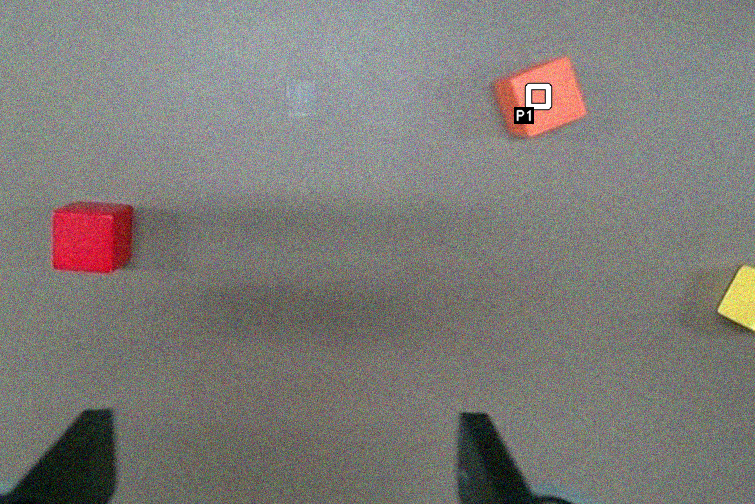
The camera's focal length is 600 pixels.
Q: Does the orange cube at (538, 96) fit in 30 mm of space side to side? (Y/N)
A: N
